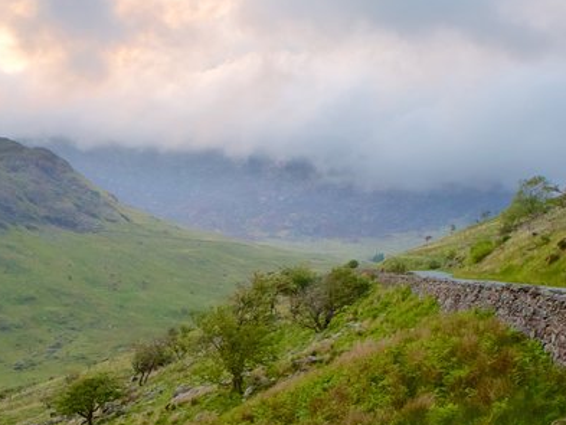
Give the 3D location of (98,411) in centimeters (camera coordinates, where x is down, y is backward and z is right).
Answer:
(2182, -6799, -2045)

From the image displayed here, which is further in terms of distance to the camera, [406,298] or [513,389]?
[406,298]

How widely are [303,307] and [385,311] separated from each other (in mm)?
18585

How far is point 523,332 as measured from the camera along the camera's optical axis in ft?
73.7

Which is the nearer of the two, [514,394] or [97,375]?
[514,394]

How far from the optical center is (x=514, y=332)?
898 inches

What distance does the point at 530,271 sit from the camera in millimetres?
51948

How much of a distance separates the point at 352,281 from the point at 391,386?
42686 mm

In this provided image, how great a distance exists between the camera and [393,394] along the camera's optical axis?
1903 centimetres

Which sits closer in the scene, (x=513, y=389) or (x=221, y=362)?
(x=513, y=389)

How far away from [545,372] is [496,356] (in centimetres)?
199

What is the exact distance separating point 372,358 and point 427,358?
4.08 meters

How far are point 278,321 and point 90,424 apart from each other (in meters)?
26.4

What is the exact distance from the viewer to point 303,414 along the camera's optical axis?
20408 millimetres

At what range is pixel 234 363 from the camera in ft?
128

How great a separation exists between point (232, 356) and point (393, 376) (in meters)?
20.1

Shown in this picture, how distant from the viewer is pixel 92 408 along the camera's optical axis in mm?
64900

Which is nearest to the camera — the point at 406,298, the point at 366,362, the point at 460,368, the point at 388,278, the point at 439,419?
the point at 439,419

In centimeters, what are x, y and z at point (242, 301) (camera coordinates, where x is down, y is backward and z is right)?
(1094, -7717, -527)

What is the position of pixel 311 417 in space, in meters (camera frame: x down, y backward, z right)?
(6.26, -19.66, 0.78)

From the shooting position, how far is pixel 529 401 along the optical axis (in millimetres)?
15818

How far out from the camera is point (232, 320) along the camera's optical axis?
135 feet

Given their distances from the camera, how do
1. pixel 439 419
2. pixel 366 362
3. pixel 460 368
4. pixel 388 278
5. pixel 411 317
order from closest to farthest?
pixel 439 419
pixel 460 368
pixel 366 362
pixel 411 317
pixel 388 278
